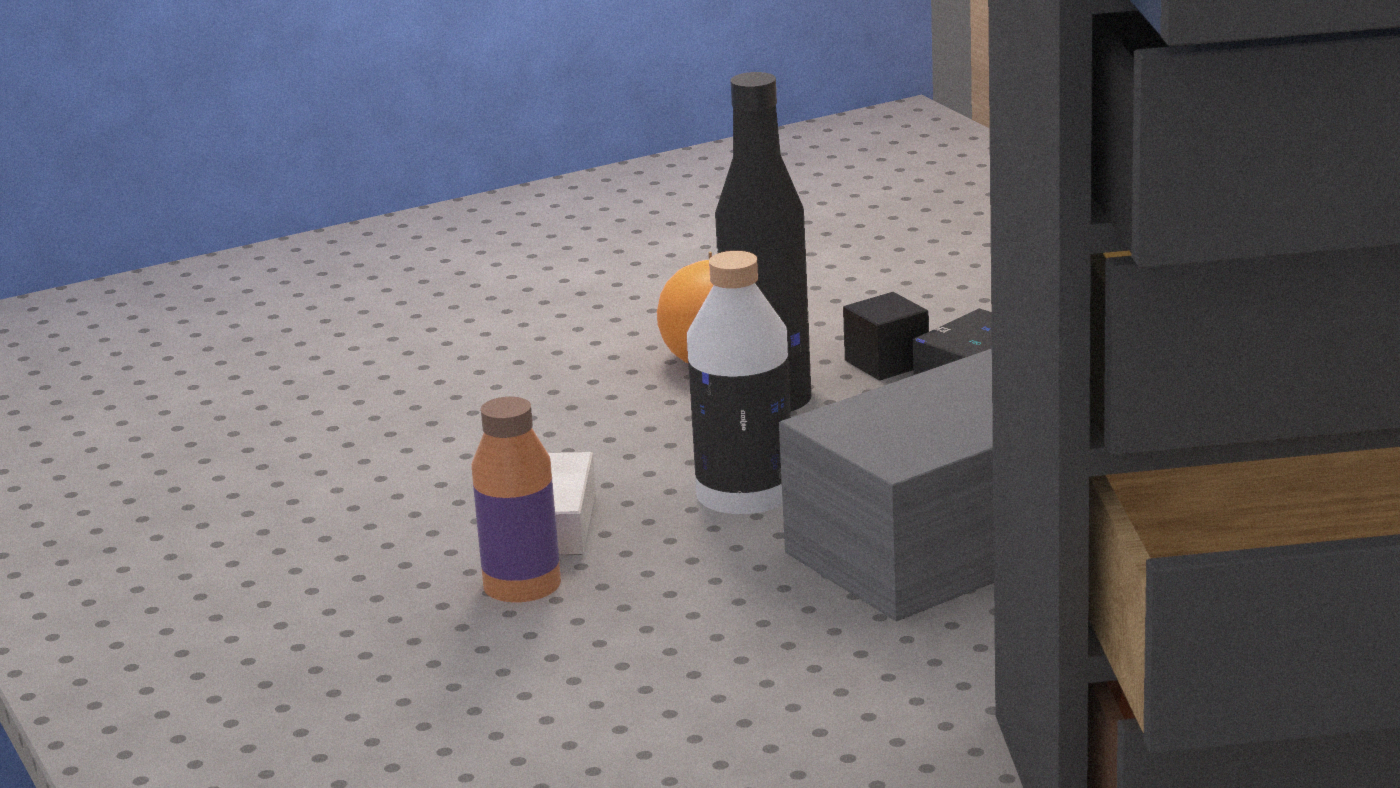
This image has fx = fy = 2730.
distance from camera to the bottle at (514, 505)? Spell it out.
five feet

how far between point (1189, 26) and the bottle at (514, 505)
Spell it out.
two feet

need distance the cube at (883, 334) to point (117, 15)
Spell it out.
two feet

Does the gap between the lens and point (857, 263) exceed 10 feet? Write 1 for yes and 0 for no.
0

Say whether point (863, 547) is located less than 3 feet from the camera that shot this. Write 1 for yes and 0 for no.
0

does point (839, 149) sit further than 10 feet away from the lens
Write 1 for yes and 0 for no.
0

Pick the farther one: point (984, 427) or the cube at (883, 334).
the cube at (883, 334)

